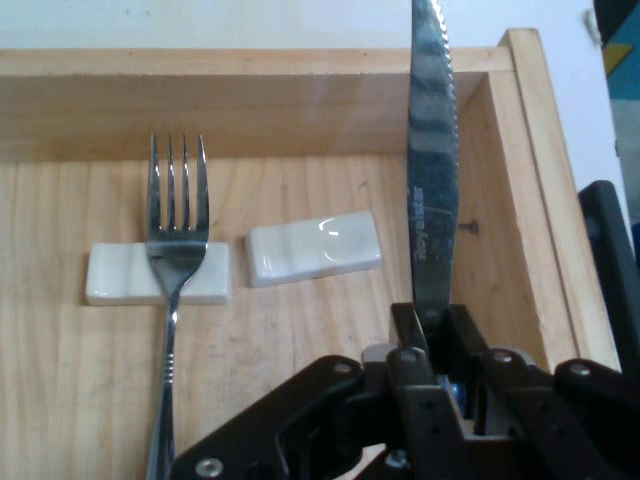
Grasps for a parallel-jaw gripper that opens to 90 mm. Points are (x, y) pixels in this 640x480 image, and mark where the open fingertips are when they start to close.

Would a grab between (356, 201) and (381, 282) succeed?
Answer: Yes

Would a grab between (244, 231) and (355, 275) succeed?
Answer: No

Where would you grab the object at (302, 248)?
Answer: [[303, 209], [322, 295]]

